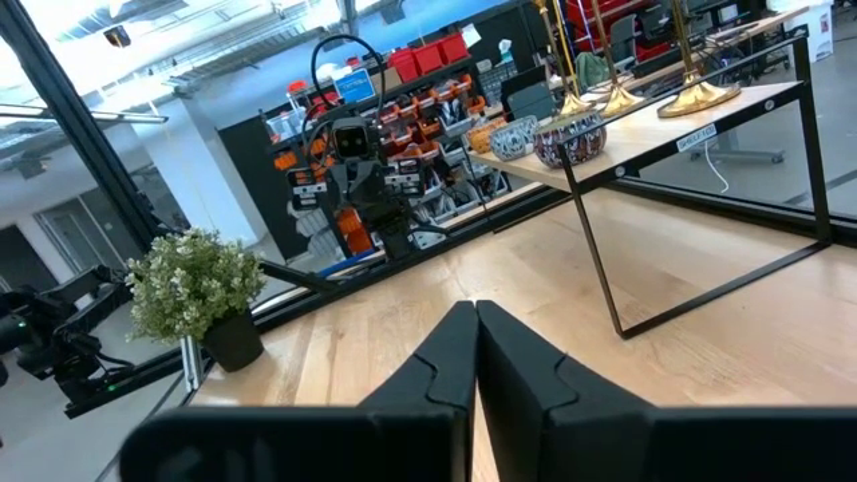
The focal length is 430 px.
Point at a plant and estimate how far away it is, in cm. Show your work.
Pixel: (194, 280)
Edges: (191, 229), (199, 339)
Size in the image = √((199 - 191)² + (339 - 229)²) = 110 px
Real size ≈ 15.4 cm
Depth = focal length × real size / size in the image = 430 × 15.4 / 110 = 60.2 cm
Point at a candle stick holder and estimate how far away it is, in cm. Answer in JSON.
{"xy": [700, 95], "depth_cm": 38.3}
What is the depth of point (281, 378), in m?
0.574
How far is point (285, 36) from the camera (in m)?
4.696
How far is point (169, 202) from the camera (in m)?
4.853
